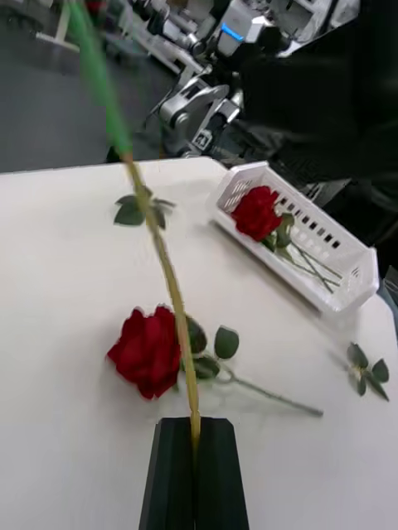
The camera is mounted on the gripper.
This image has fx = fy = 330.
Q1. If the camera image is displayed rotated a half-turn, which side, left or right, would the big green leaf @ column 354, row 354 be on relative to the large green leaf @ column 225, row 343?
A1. left

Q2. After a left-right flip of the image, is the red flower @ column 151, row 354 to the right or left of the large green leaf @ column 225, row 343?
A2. right

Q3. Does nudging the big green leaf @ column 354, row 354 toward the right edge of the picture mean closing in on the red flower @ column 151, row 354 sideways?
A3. no

